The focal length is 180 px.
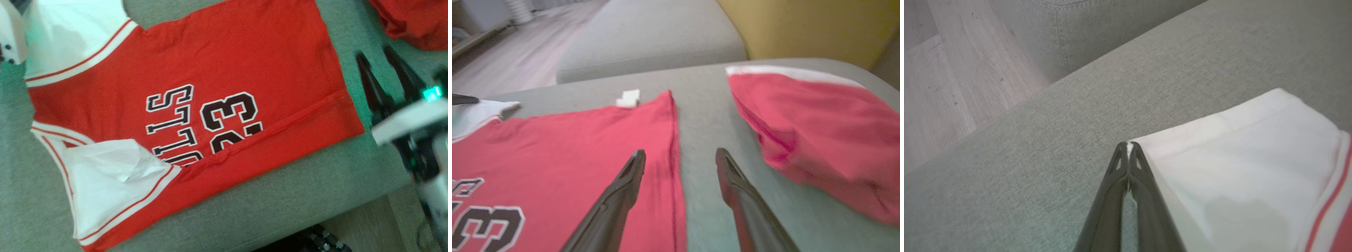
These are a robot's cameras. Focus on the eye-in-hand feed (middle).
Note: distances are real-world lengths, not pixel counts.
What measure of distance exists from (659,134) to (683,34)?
391 mm

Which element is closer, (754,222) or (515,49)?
(754,222)

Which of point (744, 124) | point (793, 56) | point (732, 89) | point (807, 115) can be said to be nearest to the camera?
point (807, 115)

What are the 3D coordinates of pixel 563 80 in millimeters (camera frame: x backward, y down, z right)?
(-507, -127, -314)

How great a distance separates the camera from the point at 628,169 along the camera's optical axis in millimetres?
93

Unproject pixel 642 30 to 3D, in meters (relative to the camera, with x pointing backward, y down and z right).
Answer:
(-0.535, -0.274, -0.098)

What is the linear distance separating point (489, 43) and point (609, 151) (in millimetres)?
3190

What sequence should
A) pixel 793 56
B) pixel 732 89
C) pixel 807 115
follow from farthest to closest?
pixel 793 56 > pixel 732 89 > pixel 807 115

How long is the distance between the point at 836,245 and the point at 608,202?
6.46 inches

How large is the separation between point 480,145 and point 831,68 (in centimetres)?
56.6

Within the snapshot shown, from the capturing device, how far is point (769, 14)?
16.00 inches

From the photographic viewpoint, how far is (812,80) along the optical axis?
19.9 cm

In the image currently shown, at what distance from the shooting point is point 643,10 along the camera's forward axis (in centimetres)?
65.1

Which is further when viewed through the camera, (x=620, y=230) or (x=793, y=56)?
(x=793, y=56)

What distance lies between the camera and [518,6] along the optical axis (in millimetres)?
2430

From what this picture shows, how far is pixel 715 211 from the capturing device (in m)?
0.143

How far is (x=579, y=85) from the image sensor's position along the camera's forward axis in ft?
1.115

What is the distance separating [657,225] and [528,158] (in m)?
0.177

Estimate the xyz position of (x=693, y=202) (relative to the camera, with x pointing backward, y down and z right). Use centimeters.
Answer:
(-15.0, 6.7, 1.6)

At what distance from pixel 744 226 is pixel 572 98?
31.7 cm

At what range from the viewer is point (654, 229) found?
0.139m

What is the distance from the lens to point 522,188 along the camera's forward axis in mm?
178

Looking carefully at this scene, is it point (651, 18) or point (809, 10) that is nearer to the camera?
point (809, 10)
